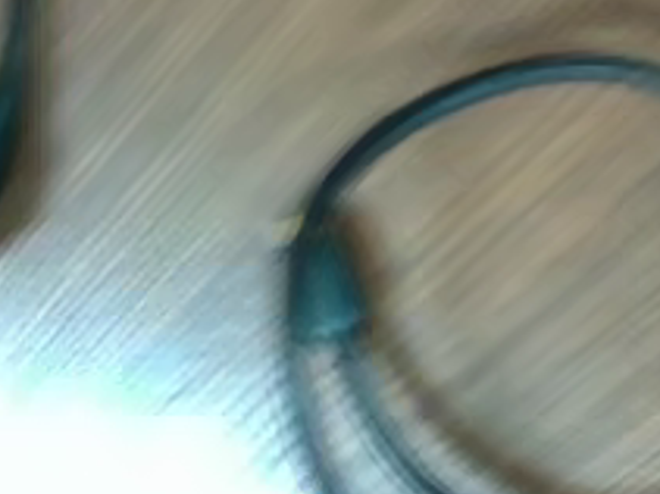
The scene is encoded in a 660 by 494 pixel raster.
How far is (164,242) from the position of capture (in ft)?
0.77

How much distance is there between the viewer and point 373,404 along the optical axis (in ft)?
0.73

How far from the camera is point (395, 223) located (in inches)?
8.46

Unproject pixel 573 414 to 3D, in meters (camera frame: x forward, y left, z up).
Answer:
(0.210, -0.051, -0.035)

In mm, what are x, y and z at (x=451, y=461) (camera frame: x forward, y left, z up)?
(221, -27, -46)

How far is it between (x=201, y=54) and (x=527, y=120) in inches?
2.86

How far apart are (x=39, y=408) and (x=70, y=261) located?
3.8 cm

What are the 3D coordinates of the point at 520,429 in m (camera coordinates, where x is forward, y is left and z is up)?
(0.214, -0.041, -0.038)

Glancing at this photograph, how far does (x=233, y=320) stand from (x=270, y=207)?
2.7 cm

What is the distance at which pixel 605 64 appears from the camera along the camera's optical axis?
0.639 ft

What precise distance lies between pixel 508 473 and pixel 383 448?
28 millimetres

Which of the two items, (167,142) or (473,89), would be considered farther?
(167,142)

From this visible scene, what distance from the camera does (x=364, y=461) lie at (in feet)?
0.75

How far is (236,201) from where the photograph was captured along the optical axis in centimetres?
22.6

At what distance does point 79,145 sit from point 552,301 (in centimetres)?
11.2

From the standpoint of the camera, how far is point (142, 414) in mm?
244

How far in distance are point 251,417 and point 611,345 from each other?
8.2 centimetres

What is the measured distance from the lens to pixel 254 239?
22.6 cm

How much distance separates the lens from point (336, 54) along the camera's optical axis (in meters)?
0.21

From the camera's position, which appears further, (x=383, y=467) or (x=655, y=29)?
(x=383, y=467)
